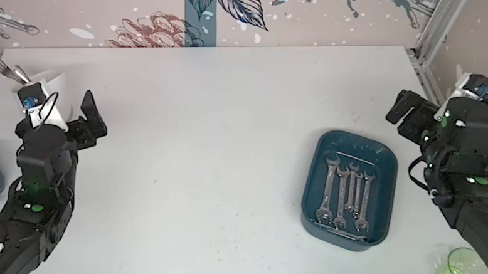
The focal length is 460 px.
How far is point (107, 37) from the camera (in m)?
1.24
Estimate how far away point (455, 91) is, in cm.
72.9
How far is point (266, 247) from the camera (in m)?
0.90
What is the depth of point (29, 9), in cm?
118.1
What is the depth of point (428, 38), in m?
1.22
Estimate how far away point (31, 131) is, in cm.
63.6
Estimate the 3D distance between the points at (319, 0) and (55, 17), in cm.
68.9
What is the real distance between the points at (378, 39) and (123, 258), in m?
0.88
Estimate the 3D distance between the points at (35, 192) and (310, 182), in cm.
56.1
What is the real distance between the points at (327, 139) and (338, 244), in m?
0.22
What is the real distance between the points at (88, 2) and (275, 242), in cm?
72.9
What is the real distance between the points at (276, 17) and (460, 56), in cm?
49.4
